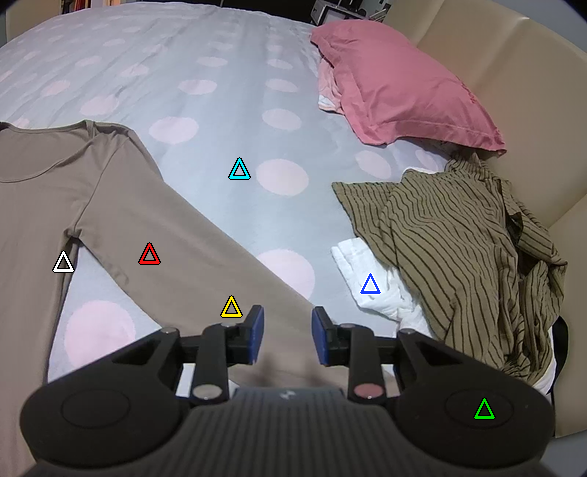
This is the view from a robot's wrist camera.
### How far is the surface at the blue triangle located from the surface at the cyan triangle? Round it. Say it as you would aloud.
twenty-two centimetres

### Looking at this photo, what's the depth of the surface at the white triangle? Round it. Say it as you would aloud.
twenty centimetres

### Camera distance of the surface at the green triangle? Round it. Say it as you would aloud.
four centimetres

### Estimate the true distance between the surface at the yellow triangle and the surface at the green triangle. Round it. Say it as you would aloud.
twenty-three centimetres

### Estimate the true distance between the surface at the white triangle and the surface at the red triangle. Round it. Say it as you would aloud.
ten centimetres

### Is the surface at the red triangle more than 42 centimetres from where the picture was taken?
nope

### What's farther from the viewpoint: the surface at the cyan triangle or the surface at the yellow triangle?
the surface at the cyan triangle

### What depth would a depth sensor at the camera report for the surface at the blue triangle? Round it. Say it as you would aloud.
thirty centimetres

